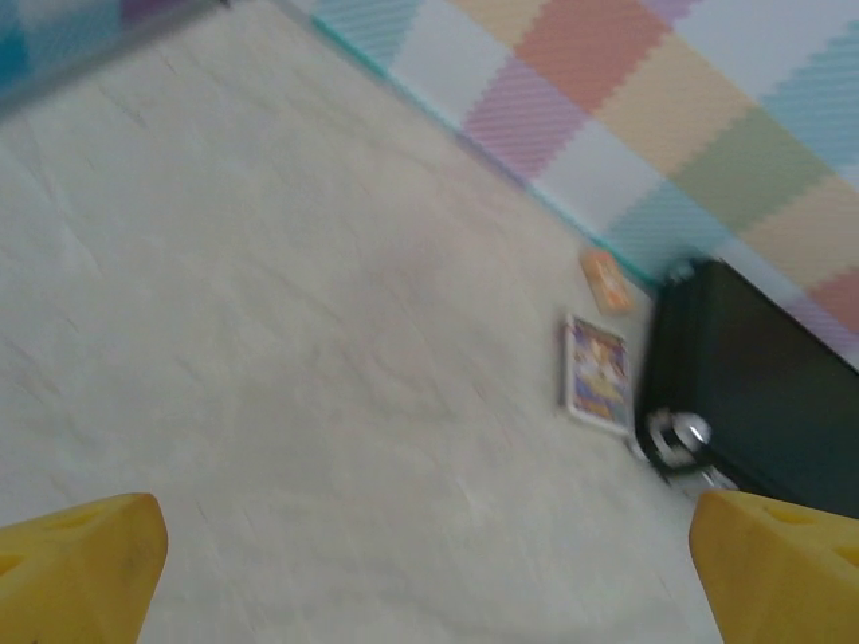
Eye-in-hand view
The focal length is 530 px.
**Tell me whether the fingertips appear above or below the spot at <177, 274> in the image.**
below

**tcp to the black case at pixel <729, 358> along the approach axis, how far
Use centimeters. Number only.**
28.7

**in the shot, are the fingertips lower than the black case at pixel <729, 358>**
yes

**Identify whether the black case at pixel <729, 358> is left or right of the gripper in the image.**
right

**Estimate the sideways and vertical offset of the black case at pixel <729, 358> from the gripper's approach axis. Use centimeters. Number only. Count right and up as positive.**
24.0, -13.2

